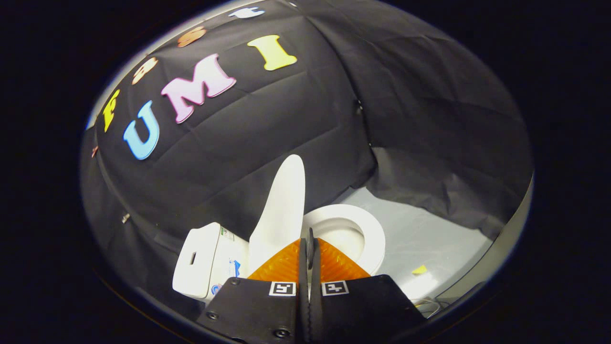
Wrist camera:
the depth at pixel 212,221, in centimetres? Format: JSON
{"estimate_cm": 81.4}
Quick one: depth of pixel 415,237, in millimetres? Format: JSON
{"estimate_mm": 539}
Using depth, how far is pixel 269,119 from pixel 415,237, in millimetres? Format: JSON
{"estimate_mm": 906}
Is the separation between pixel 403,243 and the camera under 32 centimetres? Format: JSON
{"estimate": false}
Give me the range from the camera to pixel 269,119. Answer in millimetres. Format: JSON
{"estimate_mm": 650}
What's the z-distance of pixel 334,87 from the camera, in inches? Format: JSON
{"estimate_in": 25.6}
